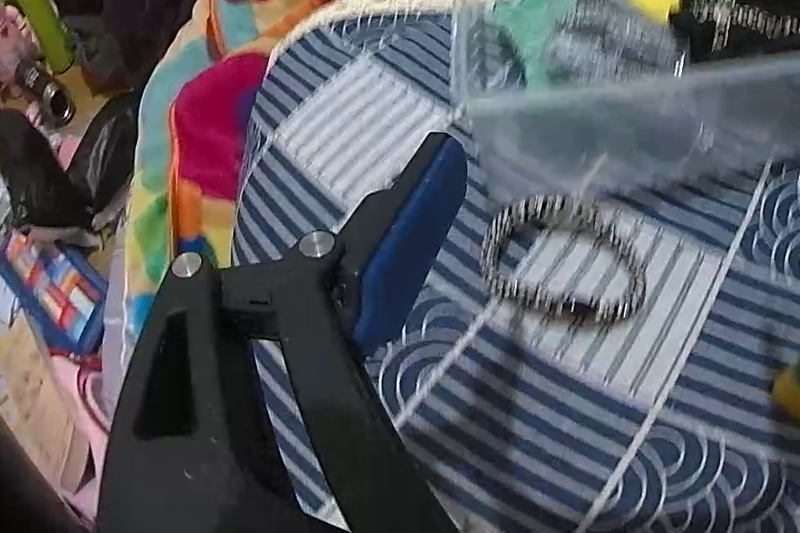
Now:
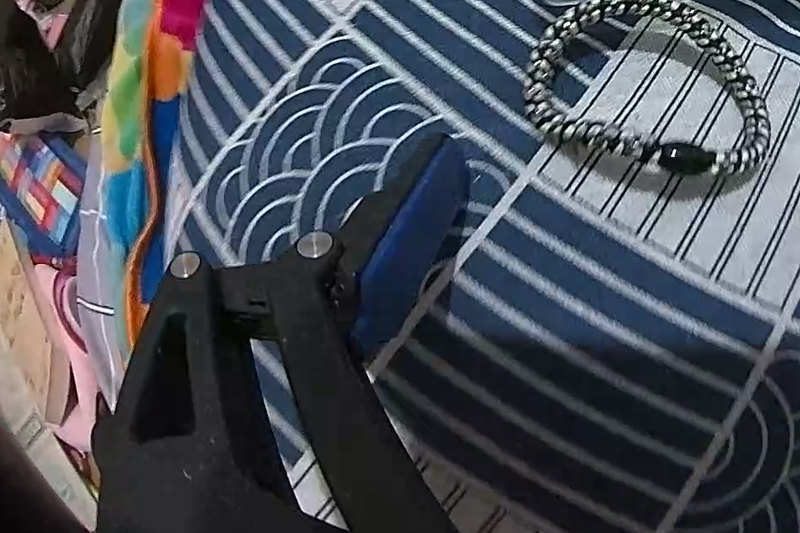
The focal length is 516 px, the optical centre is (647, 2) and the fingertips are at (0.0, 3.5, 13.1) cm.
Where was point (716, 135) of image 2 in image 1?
[609, 291]
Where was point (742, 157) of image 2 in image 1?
[623, 307]
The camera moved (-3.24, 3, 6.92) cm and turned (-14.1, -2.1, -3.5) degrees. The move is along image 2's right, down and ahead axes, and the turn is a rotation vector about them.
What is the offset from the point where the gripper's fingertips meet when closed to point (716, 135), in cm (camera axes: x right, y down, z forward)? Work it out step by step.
In image 1: (609, 291)
Lens distortion: too large to triangulate
Depth by eye ≈ 13.6 cm
Right of the camera = (x − centre x) × depth / focal length = (716 − 647) × 13.6 / 516 = 1.8 cm
Down from the camera = (y − centre y) × depth / focal length = (135 − 2) × 13.6 / 516 = 3.5 cm
Offset = (right, down, depth) − fingertips = (1.8, 3.5, 13.6) − (0.0, 3.5, 13.1) = (1.8, 0.0, 0.5) cm
Would the fingertips close on that exact spot? yes
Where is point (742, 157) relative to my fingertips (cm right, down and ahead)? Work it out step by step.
In image 1: (623, 307)
Lens distortion: too large to triangulate
Depth by eye ≈ 11.9 cm
Right of the camera ≈ 2.3 cm
Down from the camera ≈ 3.7 cm
Offset = (right, down, depth) − fingertips = (2.3, 3.7, 11.9) − (0.0, 3.5, 13.1) = (2.3, 0.2, -1.2) cm
Would the fingertips close on that exact spot? maybe
